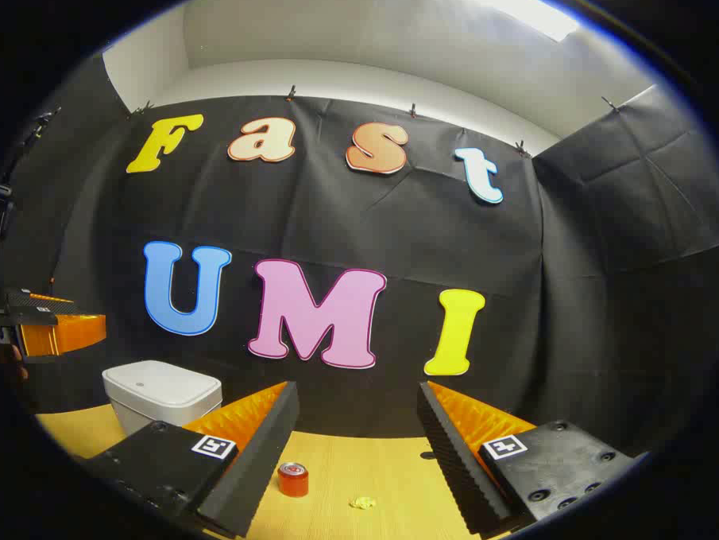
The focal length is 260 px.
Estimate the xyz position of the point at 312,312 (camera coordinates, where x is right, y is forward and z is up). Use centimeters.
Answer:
(-12.2, 65.1, -12.5)

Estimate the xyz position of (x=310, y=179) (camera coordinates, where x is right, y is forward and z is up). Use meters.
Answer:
(-0.141, 0.689, 0.300)

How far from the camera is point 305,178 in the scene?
68.8cm

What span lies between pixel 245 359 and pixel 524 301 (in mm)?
930

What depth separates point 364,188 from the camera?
2.371 ft

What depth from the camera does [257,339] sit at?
2.063ft

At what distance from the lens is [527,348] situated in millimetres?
731

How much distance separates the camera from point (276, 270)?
65.0cm

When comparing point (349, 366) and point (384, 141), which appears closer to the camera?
point (349, 366)

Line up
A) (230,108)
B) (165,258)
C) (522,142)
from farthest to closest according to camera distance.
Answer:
(522,142) > (230,108) > (165,258)

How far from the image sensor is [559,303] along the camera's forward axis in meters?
0.70

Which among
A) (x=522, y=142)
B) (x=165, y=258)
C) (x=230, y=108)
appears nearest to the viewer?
(x=165, y=258)

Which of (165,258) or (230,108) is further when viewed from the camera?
(230,108)

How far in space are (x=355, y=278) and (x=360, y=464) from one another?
0.61 meters

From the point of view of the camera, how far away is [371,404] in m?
0.66

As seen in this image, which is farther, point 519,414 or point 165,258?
point 519,414

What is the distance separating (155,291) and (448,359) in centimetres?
90.0

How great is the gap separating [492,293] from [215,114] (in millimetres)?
1174

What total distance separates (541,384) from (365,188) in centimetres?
97.2

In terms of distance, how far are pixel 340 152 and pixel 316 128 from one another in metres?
0.15

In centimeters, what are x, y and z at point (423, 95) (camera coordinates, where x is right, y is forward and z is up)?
(36.6, 106.8, 110.1)

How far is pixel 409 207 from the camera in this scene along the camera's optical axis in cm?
73.3

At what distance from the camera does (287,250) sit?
2.179 ft
